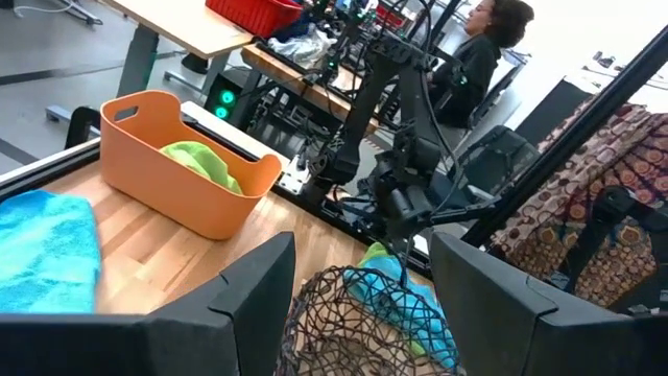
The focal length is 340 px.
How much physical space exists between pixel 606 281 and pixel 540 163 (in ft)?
6.837

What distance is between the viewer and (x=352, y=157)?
0.727m

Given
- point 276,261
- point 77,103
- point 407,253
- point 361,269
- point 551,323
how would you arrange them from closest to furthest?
1. point 551,323
2. point 276,261
3. point 361,269
4. point 407,253
5. point 77,103

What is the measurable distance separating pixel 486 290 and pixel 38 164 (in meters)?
0.626

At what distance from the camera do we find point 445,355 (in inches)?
23.75

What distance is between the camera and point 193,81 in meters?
3.039

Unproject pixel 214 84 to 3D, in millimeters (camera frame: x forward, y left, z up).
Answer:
(2198, 795, 696)

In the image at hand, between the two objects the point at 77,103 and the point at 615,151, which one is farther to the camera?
the point at 615,151

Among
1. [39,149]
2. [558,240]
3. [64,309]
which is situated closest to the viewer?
[64,309]

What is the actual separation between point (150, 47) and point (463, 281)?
1.830 metres

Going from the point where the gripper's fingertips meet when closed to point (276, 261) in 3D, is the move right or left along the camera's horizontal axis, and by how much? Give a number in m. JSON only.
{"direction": "left", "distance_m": 0.024}

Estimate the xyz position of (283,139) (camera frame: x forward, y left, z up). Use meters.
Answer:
(2.812, 0.440, 0.426)

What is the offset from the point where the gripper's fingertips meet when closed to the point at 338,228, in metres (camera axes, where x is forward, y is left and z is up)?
(0.690, 0.005, -0.069)

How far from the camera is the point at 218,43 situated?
4.896 ft

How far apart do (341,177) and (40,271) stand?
517mm

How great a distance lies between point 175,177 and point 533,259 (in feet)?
9.552

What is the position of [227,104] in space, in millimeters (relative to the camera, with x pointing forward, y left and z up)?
(2221, 720, 565)

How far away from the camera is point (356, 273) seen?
53.6 centimetres

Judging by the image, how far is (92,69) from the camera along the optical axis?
2434mm

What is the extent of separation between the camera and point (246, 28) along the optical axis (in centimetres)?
189.1

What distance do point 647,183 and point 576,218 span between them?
486 mm

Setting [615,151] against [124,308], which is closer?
[124,308]

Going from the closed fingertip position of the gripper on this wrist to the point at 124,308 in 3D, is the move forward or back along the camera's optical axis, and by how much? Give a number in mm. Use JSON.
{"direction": "forward", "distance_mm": 301}

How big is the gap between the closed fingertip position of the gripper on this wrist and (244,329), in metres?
0.055

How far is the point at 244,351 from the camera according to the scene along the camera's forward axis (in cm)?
6.3

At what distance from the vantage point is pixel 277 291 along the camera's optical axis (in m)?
0.083

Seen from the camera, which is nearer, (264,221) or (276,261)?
(276,261)
